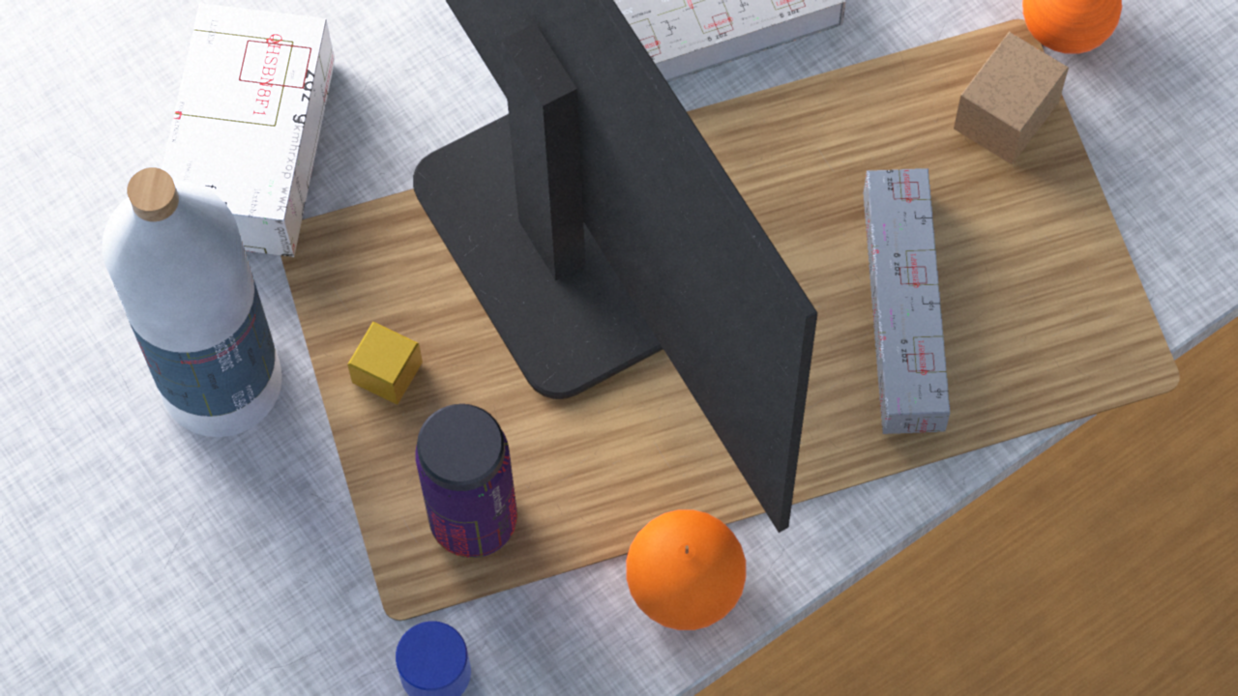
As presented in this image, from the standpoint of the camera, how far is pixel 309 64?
2.069m

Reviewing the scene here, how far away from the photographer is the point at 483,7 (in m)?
1.963

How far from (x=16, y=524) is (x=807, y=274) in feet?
1.941

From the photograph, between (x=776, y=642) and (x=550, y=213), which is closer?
(x=550, y=213)

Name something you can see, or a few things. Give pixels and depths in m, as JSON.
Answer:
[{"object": "bottle", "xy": [192, 304], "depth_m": 1.818}, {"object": "cube", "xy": [385, 362], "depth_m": 2.004}]

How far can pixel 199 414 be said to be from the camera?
1987 mm

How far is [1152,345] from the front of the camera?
204.4cm

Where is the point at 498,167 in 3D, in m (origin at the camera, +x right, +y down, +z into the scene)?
(-0.089, -0.133, 2.094)

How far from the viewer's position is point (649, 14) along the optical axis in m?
2.116

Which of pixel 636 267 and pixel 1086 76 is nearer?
pixel 636 267

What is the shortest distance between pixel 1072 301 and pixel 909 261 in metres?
0.127

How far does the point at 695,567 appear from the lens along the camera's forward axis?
1906 mm

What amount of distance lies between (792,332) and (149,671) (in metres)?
0.590

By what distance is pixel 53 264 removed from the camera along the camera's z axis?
2.081m

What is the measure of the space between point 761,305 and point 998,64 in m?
0.495

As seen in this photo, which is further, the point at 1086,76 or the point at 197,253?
the point at 1086,76

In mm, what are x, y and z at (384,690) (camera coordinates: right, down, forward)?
(-161, 235, 1953)

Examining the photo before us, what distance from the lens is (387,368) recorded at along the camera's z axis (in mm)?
2003
